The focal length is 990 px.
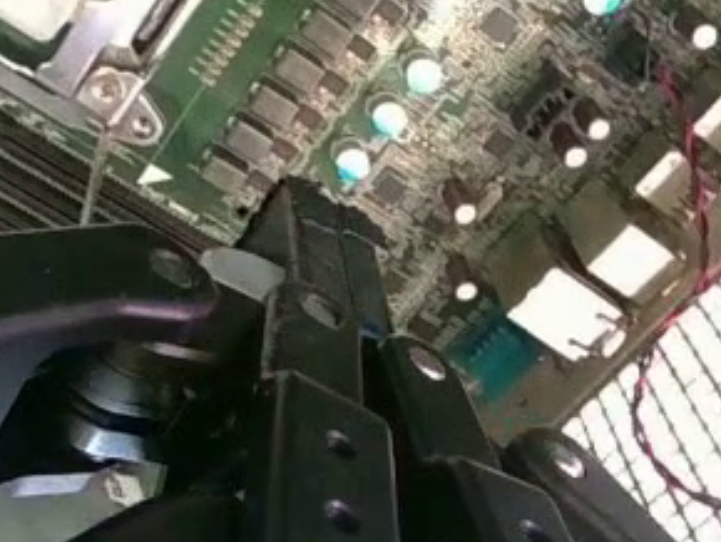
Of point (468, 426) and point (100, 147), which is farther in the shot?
point (100, 147)

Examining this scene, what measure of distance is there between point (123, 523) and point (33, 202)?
0.571ft

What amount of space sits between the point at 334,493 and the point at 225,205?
0.167 metres

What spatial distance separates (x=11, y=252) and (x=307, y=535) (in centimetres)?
4.2

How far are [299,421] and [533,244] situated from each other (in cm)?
15.9

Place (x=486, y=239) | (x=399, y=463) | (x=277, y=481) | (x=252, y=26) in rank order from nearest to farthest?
(x=277, y=481) → (x=399, y=463) → (x=252, y=26) → (x=486, y=239)

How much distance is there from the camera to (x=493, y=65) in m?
0.232

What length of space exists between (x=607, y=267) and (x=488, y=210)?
0.109 feet

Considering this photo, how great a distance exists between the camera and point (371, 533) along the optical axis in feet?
0.268

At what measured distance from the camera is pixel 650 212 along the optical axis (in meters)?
0.234

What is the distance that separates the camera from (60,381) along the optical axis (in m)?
0.103

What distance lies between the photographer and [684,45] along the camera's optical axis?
232 millimetres

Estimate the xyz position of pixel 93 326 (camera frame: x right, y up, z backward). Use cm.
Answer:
(-2.7, -0.6, -9.6)

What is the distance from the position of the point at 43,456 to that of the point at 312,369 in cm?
3.0

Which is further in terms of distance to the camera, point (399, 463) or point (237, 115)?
point (237, 115)

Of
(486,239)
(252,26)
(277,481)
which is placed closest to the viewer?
(277,481)

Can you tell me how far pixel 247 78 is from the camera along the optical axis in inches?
9.00

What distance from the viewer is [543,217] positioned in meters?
0.252

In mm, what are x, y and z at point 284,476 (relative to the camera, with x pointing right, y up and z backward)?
(-6, -17, -83)

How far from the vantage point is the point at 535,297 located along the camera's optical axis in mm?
231

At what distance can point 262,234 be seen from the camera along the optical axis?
0.153 meters

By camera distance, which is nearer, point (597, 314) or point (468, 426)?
point (468, 426)

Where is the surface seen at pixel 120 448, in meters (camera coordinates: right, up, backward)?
(-0.026, -0.020, -0.106)
